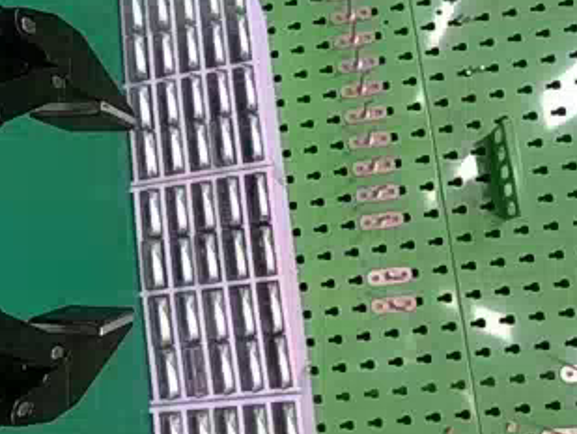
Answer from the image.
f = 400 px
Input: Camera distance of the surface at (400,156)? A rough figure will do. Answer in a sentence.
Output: The z-distance from the camera to the surface at (400,156) is 728 mm.
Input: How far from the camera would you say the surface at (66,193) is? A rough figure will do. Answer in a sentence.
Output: The camera sees the surface at (66,193) at a depth of 496 mm.
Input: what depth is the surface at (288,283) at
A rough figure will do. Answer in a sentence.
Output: From the lens, the surface at (288,283) is about 632 mm away.
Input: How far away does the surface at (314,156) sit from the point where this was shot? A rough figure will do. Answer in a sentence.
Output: The distance from the camera to the surface at (314,156) is 754 mm.
